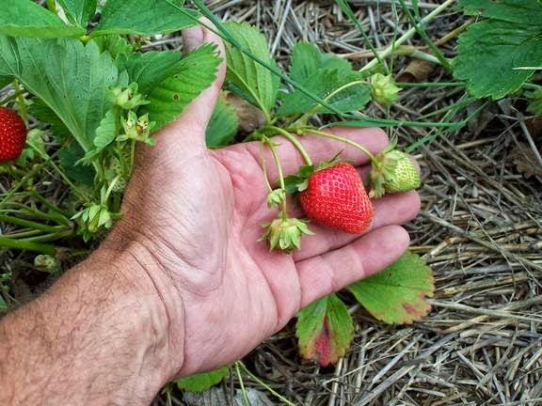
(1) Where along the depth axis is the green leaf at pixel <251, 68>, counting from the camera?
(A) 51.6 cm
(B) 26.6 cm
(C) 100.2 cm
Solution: A
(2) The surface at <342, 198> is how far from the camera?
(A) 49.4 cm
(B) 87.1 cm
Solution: A
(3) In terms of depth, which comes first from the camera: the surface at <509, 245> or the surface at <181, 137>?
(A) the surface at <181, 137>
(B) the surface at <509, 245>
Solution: A
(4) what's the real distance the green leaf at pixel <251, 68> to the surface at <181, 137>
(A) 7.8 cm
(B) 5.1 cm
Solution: A
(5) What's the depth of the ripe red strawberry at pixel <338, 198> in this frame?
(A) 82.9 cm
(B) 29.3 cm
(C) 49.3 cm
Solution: C
